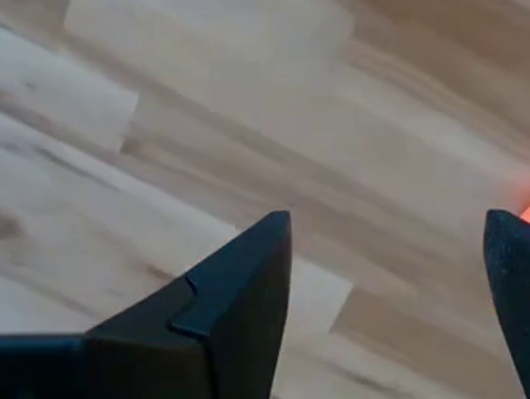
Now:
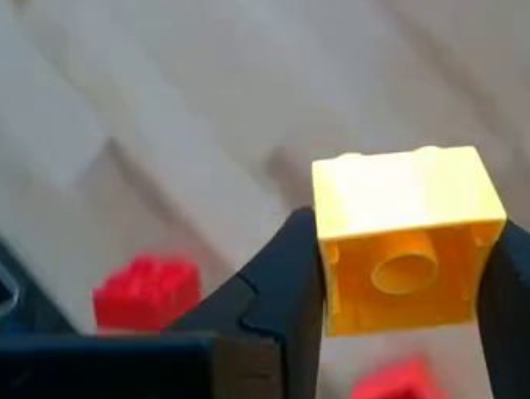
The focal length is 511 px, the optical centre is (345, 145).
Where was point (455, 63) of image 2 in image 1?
[73, 301]
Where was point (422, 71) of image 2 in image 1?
[59, 311]
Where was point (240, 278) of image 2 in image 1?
on the gripper
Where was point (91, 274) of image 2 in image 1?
out of view
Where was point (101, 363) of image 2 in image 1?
on the gripper
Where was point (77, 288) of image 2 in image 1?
out of view
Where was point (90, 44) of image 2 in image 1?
out of view
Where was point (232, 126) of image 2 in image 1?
out of view
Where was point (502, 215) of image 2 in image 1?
moved
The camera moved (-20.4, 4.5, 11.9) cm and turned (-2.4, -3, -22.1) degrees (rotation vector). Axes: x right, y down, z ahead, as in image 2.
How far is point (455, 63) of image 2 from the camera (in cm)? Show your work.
Same point in image 1: (73, 301)
Lens distortion: small
With the camera's turn undone = (73, 301) rotated by (2.4, 3, 22.1) degrees = (75, 170)
Parallax in x = 75 - 455 = -380 px
Pixels from centre = 75 - 345 = -270 px
Depth = (focal length × move right - pixels from centre × move ahead) / parallax = (511 × (-20.4) - (-270) × 11.9) / (-380) = (-10424.4 - (-3213)) / (-380) = -7211.4 / (-380) = 19.0 cm
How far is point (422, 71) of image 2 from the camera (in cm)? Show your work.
Same point in image 1: (59, 311)
Lens distortion: small
With the camera's turn undone = (59, 311) rotated by (2.4, 3, 22.1) degrees = (59, 174)
Parallax in x = 59 - 422 = -363 px
Pixels from centre = 59 - 345 = -286 px
Depth = (focal length × move right - pixels from centre × move ahead) / parallax = (511 × (-20.4) - (-286) × 11.9) / (-363) = (-10424.4 - (-3403.4)) / (-363) = -7021 / (-363) = 19.3 cm
